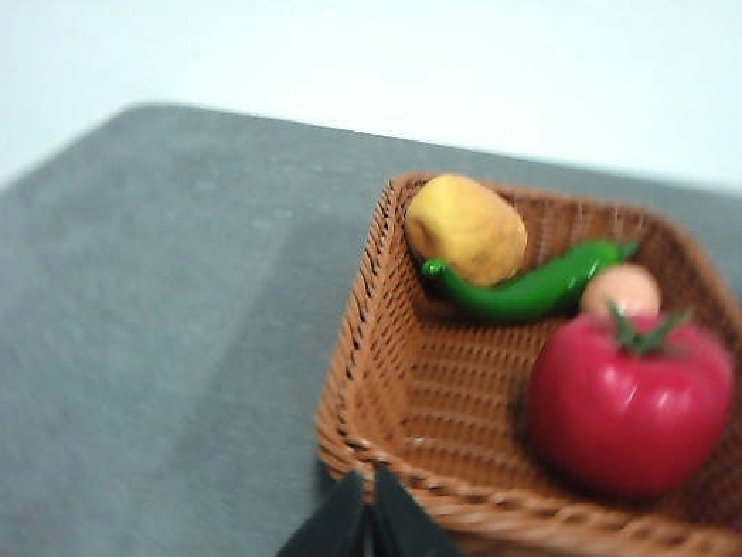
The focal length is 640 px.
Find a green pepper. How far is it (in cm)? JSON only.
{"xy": [535, 285], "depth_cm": 38.3}
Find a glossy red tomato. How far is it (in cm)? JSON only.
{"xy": [629, 403], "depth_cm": 24.3}
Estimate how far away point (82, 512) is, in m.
0.25
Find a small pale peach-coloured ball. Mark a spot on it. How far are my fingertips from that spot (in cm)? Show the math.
Where the fingertips would meet: at (374, 488), depth ≈ 12.3 cm
Small pale peach-coloured ball: at (620, 288), depth ≈ 36.7 cm
Forward = object depth - fingertip depth = 36.7 - 12.3 = 24.4 cm
Right of the fingertips ≈ 14.2 cm
Down from the fingertips ≈ -5.6 cm
Total distance = sqrt(forward^2 + right^2 + down^2) = sqrt(24.4^2 + 14.2^2 + (-5.6)^2) = 28.8 cm
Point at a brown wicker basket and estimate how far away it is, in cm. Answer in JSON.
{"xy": [395, 383], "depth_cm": 30.5}
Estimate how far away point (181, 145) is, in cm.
60.3
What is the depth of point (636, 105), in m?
0.68
